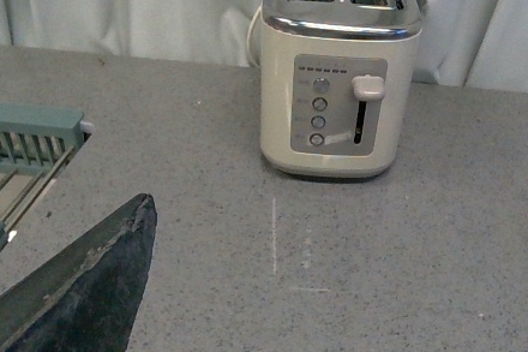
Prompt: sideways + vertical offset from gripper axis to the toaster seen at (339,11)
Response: right: 2.0 centimeters, down: 6.1 centimeters

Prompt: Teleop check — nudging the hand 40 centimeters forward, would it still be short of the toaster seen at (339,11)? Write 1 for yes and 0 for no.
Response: 0

